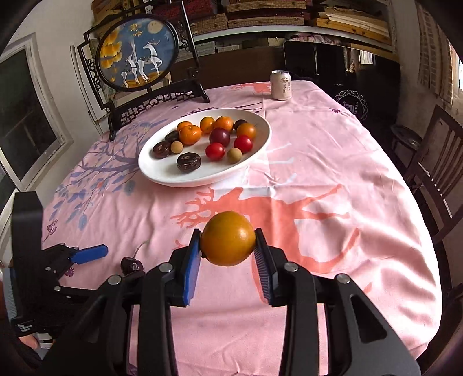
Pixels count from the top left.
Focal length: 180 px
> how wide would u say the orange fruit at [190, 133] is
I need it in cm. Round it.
That'd be about 5 centimetres.
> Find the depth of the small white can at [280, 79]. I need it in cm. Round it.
About 43 centimetres.
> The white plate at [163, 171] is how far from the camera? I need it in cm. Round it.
It's 30 centimetres away.
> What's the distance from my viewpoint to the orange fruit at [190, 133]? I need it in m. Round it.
About 0.33 metres from the camera.
